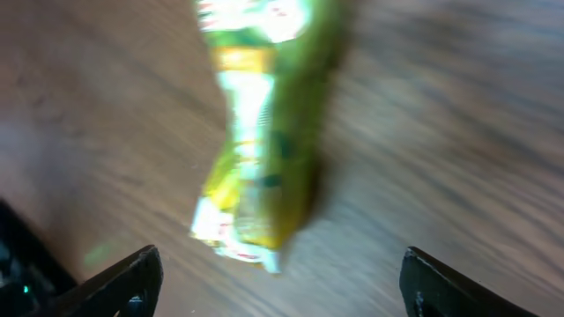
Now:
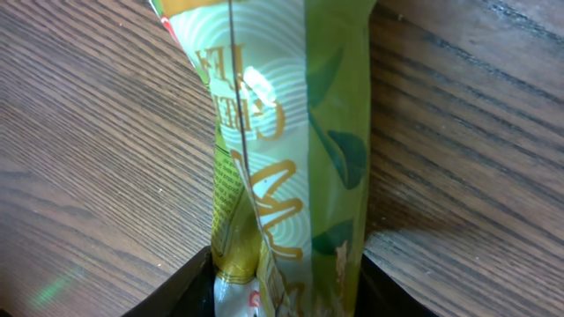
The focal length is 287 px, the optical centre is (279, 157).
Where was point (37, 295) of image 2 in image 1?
[89, 248]
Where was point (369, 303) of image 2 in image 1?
on the gripper
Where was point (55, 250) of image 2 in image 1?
[109, 210]
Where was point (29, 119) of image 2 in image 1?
[110, 112]
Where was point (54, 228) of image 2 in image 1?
[112, 193]
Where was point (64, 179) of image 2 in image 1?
[126, 155]
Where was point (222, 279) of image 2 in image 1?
moved
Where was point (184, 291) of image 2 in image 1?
on the gripper
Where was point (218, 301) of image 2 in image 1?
moved
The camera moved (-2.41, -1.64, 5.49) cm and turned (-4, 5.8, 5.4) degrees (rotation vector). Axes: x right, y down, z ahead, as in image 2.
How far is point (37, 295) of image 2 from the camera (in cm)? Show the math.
In image 1: (89, 248)
Lens distortion: small
Corrected for the turn = (89, 248) rotated by (4, -5.8, -5.4) degrees = (58, 252)
Disparity in y = 252 - 295 = -43 px
Pixels from centre = 252 - 157 = 95 px
Depth = (focal length × move down - pixels from centre × move ahead) / disparity = (287 × (-1.64) - 95 × 5.49) / (-43) = (-470.68 - 521.55) / (-43) = -992.23 / (-43) = 23.1 cm
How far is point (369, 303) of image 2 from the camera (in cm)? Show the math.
In image 1: it moves with the camera, so can't triangulate
Depth by eye ≈ 6.9 cm
